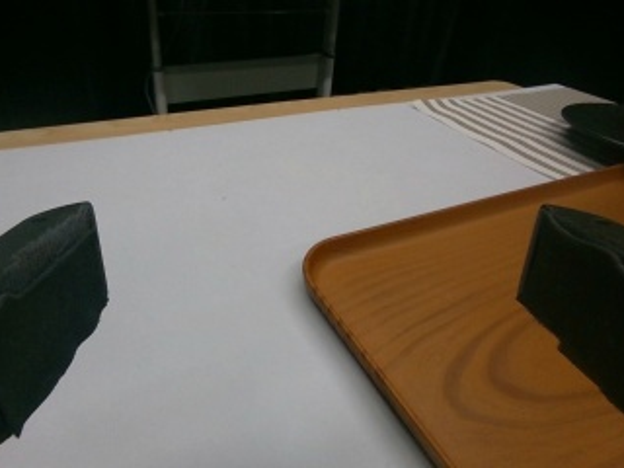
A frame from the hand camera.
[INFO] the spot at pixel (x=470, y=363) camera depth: 212 mm
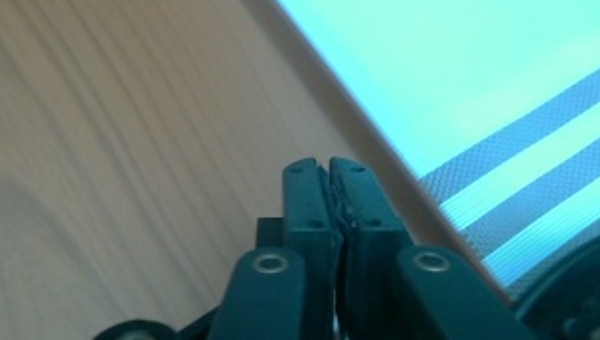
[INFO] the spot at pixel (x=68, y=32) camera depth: 167 mm
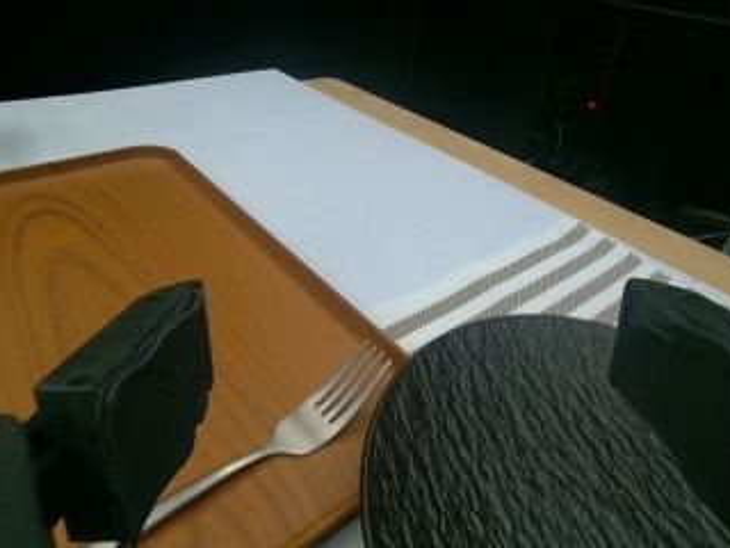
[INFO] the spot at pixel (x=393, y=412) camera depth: 210 mm
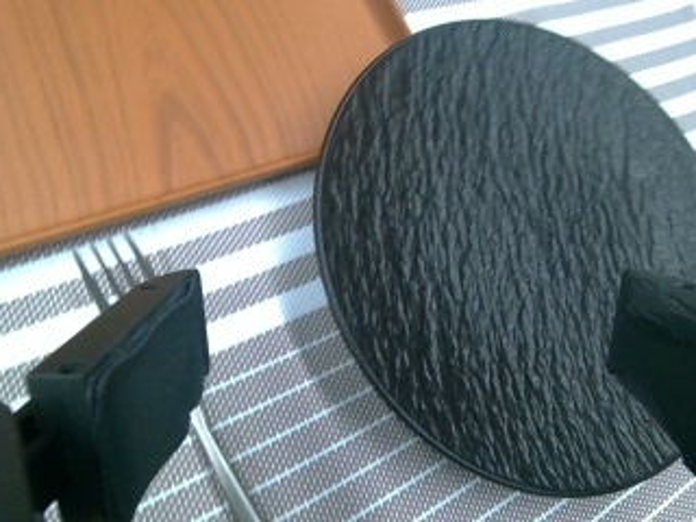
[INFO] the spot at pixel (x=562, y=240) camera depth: 217 mm
